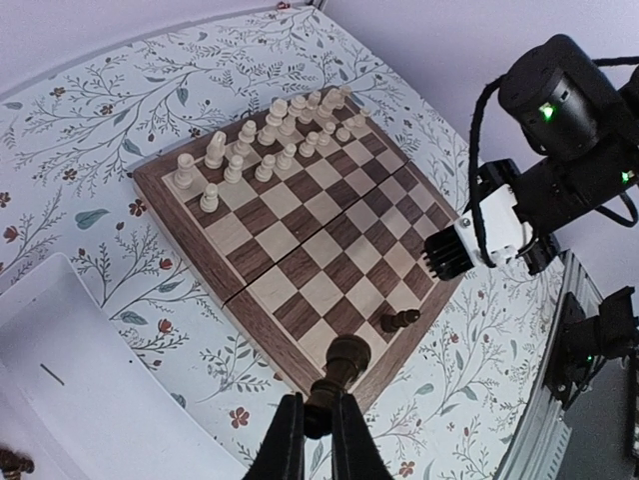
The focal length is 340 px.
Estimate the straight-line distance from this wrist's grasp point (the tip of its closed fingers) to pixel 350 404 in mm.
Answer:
14

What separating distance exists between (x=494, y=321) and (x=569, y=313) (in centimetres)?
21.3

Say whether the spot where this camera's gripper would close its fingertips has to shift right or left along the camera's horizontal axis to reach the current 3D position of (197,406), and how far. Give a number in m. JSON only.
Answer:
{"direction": "left", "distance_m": 0.092}

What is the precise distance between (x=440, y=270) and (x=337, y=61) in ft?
1.36

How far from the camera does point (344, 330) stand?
27.9 centimetres

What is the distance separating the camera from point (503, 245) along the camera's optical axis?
0.22 metres

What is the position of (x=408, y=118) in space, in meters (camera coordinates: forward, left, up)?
(0.499, -0.144, 0.182)

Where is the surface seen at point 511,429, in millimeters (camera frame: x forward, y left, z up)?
(326, -241, -239)

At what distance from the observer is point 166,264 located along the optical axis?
0.882ft

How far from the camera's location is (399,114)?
49.5cm

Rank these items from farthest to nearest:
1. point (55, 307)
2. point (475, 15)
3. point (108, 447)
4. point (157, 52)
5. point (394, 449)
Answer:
point (475, 15)
point (157, 52)
point (394, 449)
point (55, 307)
point (108, 447)

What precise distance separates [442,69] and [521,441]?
1.958ft

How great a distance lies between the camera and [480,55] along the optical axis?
1.568 feet

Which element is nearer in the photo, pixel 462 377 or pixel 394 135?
pixel 462 377

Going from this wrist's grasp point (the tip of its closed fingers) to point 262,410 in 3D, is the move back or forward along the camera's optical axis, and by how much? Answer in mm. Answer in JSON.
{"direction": "forward", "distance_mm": 154}

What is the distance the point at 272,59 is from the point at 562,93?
39.2 centimetres

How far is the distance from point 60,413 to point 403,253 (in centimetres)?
34.4

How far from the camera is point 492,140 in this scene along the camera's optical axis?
1.748 feet

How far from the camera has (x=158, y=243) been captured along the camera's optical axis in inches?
10.76

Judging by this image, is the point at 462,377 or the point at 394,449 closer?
the point at 394,449

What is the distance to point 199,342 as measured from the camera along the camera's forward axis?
253 mm

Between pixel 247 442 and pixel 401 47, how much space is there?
2.119 feet

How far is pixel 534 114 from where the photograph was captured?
0.17 meters

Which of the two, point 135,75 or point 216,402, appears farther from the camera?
point 135,75

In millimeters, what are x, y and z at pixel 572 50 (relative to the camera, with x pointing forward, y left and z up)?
(140, -150, 108)

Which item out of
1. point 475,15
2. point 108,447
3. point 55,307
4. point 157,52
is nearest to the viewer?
point 108,447

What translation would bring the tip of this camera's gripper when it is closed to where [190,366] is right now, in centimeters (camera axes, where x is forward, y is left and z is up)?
(14.8, 9.9, -5.1)
